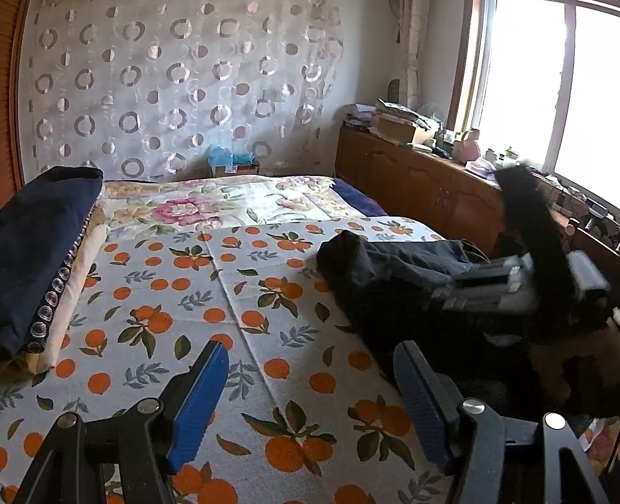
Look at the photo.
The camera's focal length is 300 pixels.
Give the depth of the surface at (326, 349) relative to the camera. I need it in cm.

24.2

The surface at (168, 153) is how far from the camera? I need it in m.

1.772

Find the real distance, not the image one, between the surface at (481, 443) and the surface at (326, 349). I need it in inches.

7.5

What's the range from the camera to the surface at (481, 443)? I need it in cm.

5.7

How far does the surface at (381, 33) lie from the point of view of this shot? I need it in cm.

188.1

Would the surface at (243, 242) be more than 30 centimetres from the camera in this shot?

yes

